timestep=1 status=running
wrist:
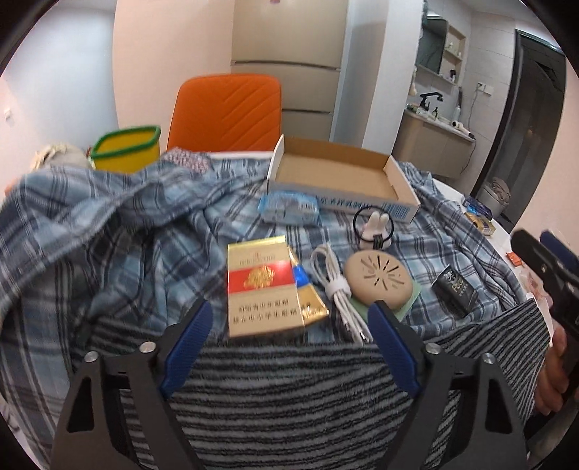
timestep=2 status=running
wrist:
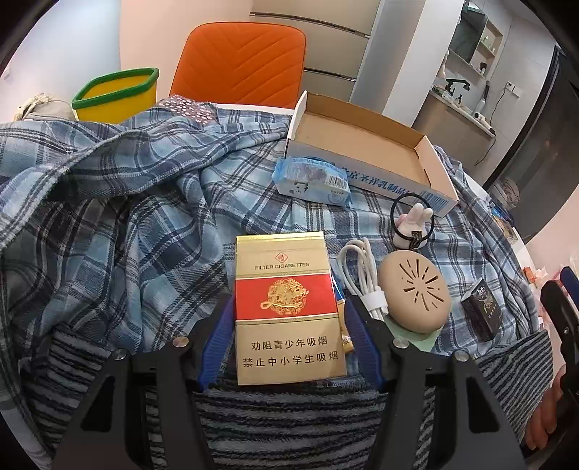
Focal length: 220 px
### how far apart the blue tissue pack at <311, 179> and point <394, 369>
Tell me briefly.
Just about 17.8 centimeters.

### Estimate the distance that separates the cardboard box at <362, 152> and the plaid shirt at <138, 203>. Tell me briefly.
About 29.7 centimeters apart.

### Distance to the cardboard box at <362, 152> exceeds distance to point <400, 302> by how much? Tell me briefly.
Roughly 15.7 centimeters farther from the camera.

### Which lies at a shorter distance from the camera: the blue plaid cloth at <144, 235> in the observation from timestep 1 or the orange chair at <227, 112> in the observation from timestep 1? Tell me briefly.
Should be the blue plaid cloth.

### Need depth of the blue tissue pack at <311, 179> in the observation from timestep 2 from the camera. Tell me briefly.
It's 20.6 centimeters away.

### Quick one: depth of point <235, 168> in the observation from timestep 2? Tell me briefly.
23.5 centimeters from the camera.

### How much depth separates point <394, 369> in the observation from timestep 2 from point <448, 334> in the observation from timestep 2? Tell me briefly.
Just about 9.8 centimeters.

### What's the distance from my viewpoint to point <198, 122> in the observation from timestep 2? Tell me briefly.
That's 26.4 centimeters.

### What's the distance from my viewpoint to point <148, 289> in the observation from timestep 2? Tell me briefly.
The depth is 13.1 centimeters.

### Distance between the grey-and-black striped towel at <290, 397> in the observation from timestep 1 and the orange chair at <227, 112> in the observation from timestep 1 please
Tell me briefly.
Somewhere around 68.7 centimeters.

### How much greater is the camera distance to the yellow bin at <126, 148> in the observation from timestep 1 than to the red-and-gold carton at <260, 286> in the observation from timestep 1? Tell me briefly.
It's 9.8 centimeters deeper.

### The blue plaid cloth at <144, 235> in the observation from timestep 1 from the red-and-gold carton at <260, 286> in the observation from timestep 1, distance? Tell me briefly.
Approximately 17.5 centimeters.

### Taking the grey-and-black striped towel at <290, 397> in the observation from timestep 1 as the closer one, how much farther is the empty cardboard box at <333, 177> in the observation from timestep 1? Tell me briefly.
Estimated 28.0 centimeters.

